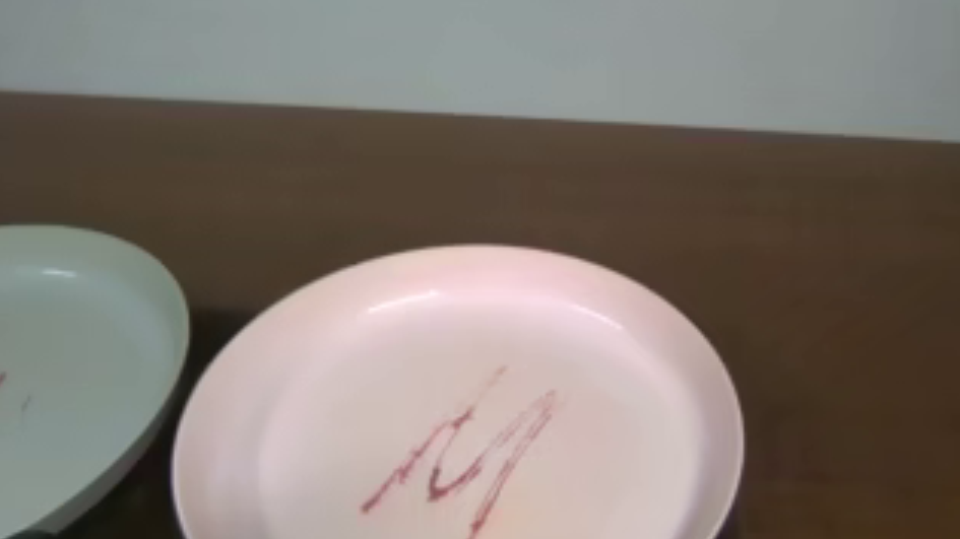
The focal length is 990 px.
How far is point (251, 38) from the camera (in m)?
0.640
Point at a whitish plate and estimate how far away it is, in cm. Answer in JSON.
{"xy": [461, 446], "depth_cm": 34.6}
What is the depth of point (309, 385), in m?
0.365
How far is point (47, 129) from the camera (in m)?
0.635
